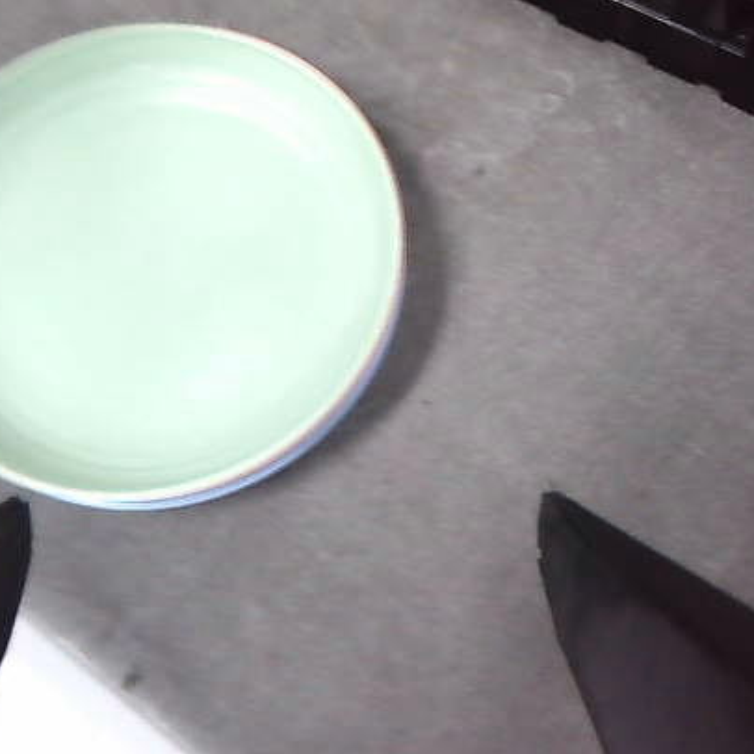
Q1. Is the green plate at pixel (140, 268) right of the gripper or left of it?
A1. left

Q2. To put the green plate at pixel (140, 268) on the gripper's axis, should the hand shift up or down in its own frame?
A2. down

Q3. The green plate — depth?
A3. about 35.4cm

